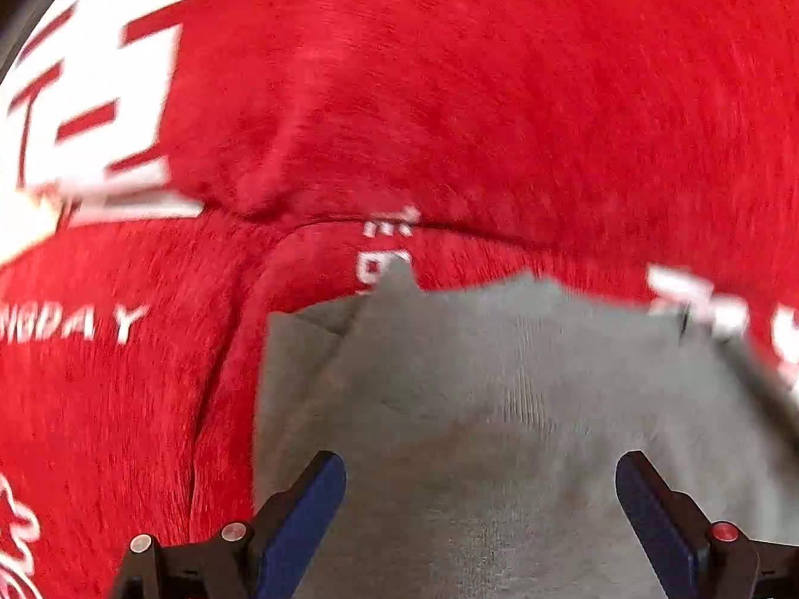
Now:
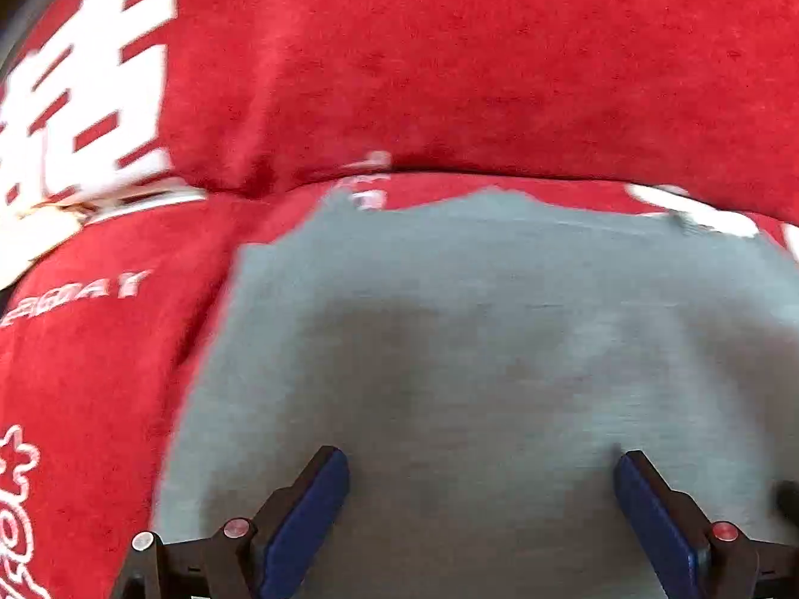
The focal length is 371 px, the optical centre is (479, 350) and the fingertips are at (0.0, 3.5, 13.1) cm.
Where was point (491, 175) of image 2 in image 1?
[520, 246]
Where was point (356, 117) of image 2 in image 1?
[397, 171]
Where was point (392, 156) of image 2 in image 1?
[425, 215]
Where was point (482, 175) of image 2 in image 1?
[511, 245]
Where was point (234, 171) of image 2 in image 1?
[244, 200]
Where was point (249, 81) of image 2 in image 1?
[277, 106]
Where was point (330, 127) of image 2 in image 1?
[365, 176]
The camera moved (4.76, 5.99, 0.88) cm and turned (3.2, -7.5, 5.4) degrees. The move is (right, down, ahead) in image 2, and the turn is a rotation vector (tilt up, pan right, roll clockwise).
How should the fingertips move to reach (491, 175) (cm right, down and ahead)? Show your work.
Match in image 1: (520, 246)
Lens distortion: too large to triangulate
Depth ~ 23.3 cm
Right of the camera ~ 0.8 cm
Down from the camera ~ -11.9 cm
From the fingertips = (right, down, depth) - fingertips = (0.8, -11.9, 23.3) - (0.0, 3.5, 13.1) = (0.8, -15.4, 10.2) cm
Would the fingertips close on that exact spot? no
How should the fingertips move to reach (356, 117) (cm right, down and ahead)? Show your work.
Match in image 1: (397, 171)
Lens distortion: too large to triangulate
Depth ~ 19.1 cm
Right of the camera ~ -7.8 cm
Down from the camera ~ -14.7 cm
From the fingertips = (right, down, depth) - fingertips = (-7.8, -14.7, 19.1) - (0.0, 3.5, 13.1) = (-7.8, -18.2, 6.0) cm
Would the fingertips close on that exact spot? no
